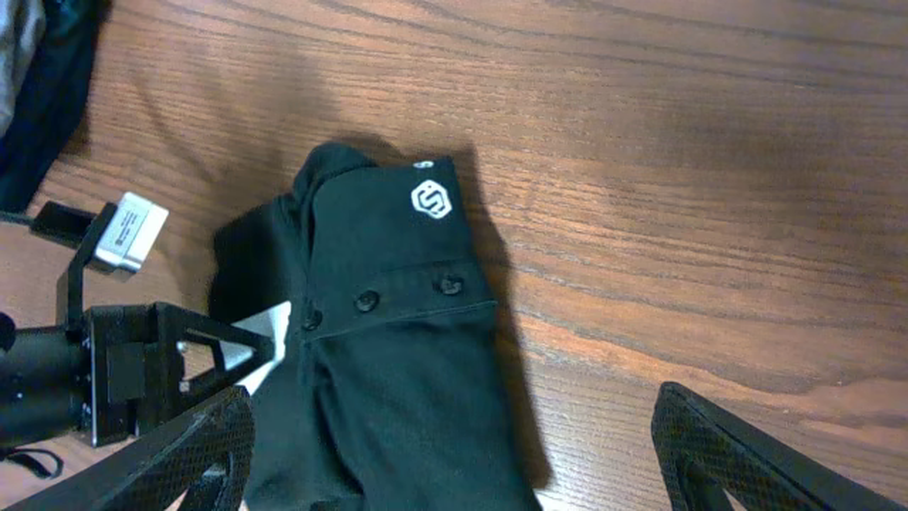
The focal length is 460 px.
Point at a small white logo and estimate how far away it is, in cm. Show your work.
Position in the image: (430, 193)
Opposite edges: (417, 186), (445, 214)
Apparent size = √((445 − 417)² + (214 − 186)²) = 40 px
Actual size ≈ 2.5 cm
Depth = focal length × actual size / apparent size = 460 × 2.5 / 40 = 28.8 cm
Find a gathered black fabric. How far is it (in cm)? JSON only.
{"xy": [386, 427], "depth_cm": 26.1}
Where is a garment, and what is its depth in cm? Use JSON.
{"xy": [51, 97], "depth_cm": 38.4}
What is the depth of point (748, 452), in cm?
6.8
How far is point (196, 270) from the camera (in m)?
0.353
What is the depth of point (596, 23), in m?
0.301
